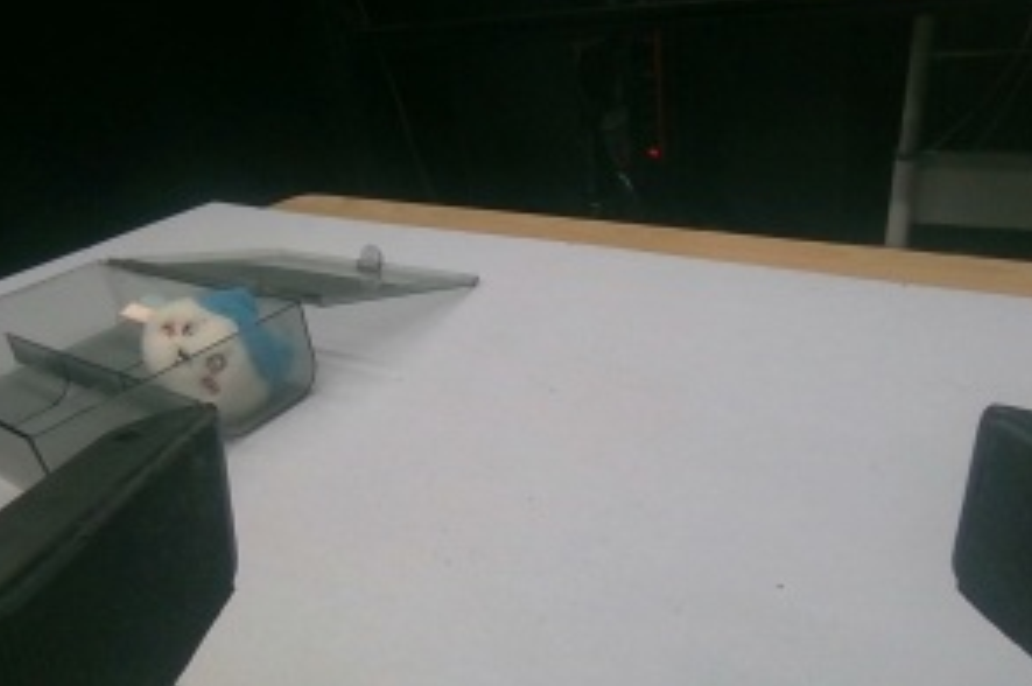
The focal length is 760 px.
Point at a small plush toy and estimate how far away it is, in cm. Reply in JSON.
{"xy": [215, 358], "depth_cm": 30.9}
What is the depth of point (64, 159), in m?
0.920
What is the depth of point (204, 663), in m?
0.219
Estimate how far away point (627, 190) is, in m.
2.050
